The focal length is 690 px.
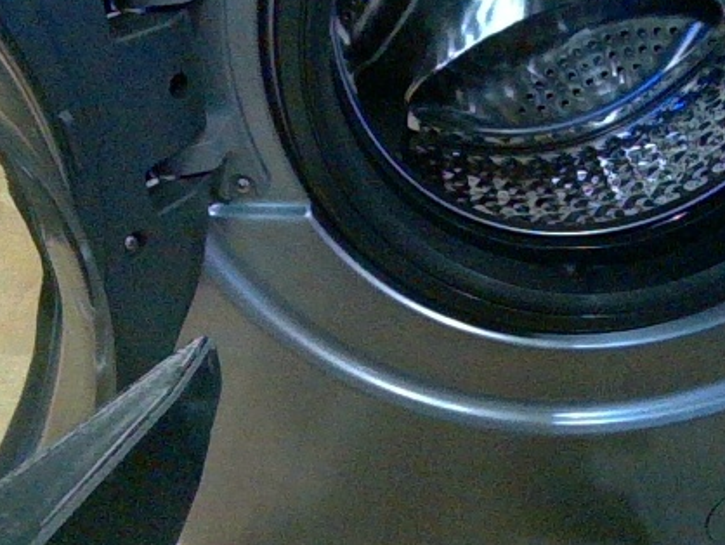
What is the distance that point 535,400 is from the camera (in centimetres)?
50.0

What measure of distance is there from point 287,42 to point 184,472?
0.296 metres

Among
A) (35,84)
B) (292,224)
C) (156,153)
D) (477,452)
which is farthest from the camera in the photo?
(477,452)

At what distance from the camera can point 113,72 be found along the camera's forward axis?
29.2 centimetres

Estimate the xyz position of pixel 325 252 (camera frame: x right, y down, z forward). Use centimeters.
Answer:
(-2.2, -1.3, 43.1)

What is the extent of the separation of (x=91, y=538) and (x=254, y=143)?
13.21 inches

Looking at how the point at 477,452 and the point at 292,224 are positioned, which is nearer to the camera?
the point at 292,224

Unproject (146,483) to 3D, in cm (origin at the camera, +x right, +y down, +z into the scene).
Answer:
(-2.5, 2.4, 8.3)

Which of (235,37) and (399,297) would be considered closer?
(235,37)

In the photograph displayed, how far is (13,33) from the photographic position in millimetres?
245

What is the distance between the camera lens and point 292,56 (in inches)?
14.05

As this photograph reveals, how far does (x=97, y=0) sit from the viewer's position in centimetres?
27.4

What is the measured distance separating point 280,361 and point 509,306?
0.160 m

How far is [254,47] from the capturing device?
14.00 inches

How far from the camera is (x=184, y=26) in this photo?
324mm

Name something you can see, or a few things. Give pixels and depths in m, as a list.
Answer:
- machine (398,455): 0.539 m

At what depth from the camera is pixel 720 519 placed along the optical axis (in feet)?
1.861

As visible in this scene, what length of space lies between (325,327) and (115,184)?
0.192 meters
